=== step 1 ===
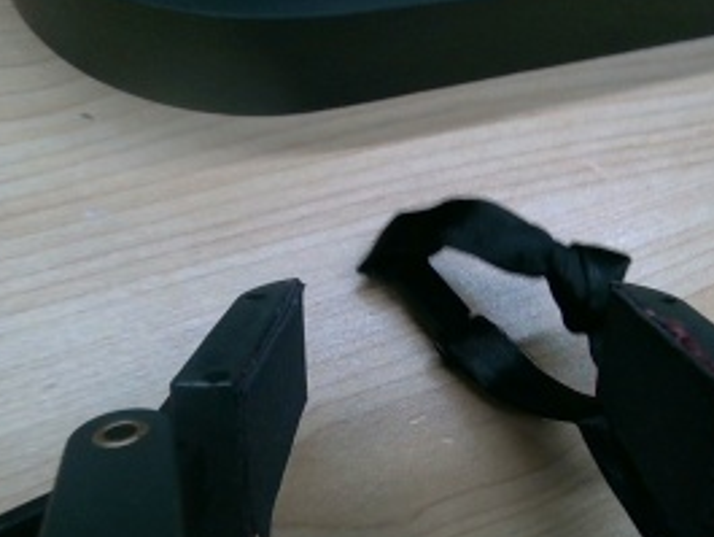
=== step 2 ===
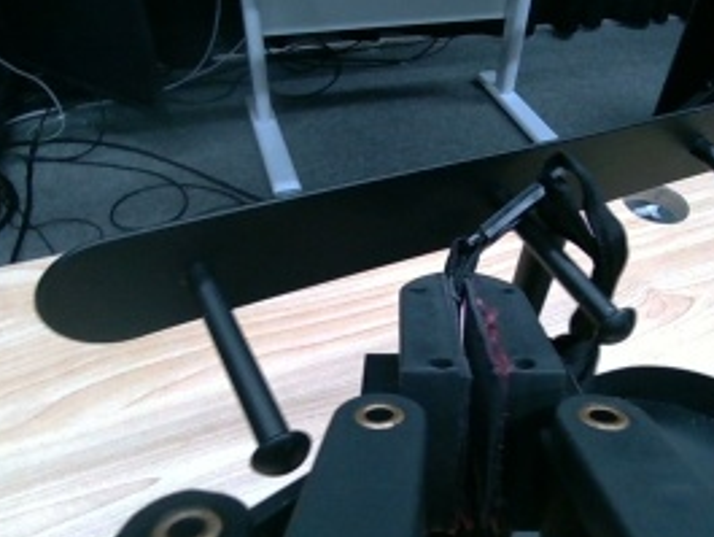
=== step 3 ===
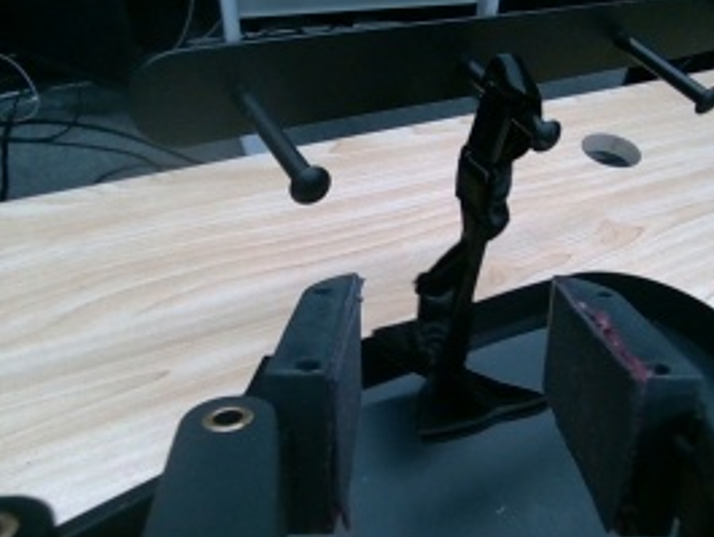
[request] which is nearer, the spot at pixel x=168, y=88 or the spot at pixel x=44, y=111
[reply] The spot at pixel x=168, y=88, I think.
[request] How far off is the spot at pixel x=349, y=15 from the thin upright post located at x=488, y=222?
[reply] Looks like 195.3 centimeters.
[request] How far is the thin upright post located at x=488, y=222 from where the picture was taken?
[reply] Roughly 19.5 centimeters.
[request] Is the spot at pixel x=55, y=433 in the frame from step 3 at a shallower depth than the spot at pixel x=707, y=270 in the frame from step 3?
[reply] Yes.
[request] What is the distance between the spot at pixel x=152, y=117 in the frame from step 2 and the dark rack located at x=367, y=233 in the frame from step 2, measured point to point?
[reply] Roughly 172.0 centimeters.
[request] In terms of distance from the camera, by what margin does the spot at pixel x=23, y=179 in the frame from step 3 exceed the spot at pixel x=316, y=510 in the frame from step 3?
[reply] About 136.8 centimeters further away.
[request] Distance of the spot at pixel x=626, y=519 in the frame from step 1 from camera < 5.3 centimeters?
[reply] No.
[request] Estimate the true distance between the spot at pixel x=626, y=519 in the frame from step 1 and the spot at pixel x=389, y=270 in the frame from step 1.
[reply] Approximately 7.1 centimeters.
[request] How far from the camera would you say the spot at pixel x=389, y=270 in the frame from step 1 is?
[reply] It's 13.3 centimeters away.
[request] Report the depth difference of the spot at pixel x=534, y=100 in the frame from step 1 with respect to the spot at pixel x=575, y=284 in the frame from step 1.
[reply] The gap is 6.2 centimeters.
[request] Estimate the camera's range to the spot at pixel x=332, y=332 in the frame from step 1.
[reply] 12.7 centimeters, roughly.
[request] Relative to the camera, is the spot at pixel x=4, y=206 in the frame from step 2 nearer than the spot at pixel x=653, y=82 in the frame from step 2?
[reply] Yes.
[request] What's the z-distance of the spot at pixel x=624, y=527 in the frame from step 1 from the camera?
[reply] Depth: 10.9 centimeters.
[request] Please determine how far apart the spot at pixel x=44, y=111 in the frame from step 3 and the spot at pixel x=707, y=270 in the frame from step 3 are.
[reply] I'd say 170.8 centimeters.
